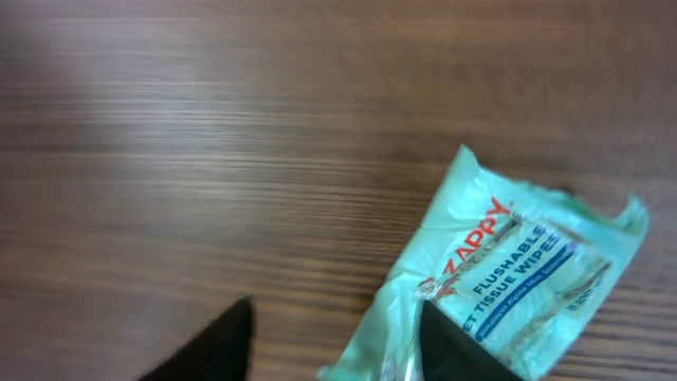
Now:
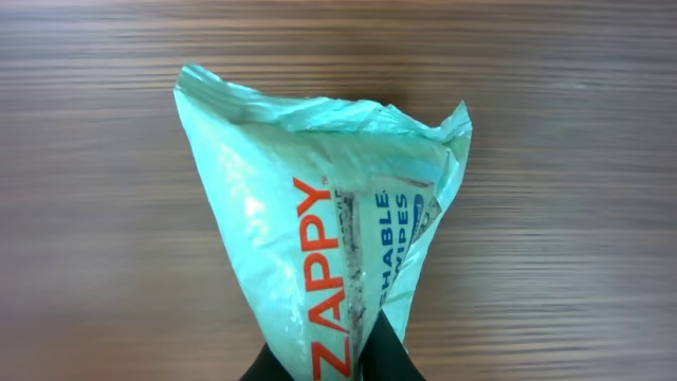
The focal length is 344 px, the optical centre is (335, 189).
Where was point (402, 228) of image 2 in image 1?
moved
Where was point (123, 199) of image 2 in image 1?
[337, 142]
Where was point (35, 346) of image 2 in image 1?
[206, 292]
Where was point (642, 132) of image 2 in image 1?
out of view
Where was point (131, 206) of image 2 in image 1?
[342, 149]
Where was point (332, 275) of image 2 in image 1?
moved
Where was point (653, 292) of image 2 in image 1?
out of view
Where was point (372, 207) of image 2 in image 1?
moved
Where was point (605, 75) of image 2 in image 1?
out of view
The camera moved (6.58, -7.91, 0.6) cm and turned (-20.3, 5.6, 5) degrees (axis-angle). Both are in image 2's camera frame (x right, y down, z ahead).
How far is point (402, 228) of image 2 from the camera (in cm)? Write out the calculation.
In image 1: it moved, so can't triangulate
Depth: about 7.0 cm
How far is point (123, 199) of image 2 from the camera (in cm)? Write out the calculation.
In image 1: (337, 142)
Lens distortion: small
With the camera's turn undone = (337, 142) rotated by (20.3, -5.6, -5) degrees = (291, 7)
Shift in y = 7 - 199 = -192 px
Pixels from centre = 7 - 189 = -182 px
Depth = (focal length * move down - pixels from centre * move ahead) / shift = (344 * (-7.91) - (-182) * 0.6) / (-192) = (-2721.04 - (-109.2)) / (-192) = -2611.84 / (-192) = 13.6 cm
